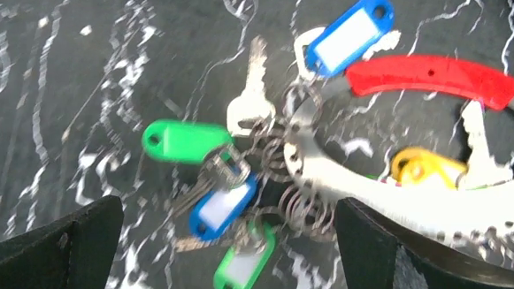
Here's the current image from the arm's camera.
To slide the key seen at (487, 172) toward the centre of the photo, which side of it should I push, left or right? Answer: Right
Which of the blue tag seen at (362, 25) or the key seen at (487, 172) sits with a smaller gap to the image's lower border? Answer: The key
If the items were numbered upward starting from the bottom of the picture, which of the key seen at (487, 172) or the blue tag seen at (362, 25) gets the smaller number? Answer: The key
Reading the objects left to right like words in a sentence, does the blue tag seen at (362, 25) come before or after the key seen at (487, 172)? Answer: Before
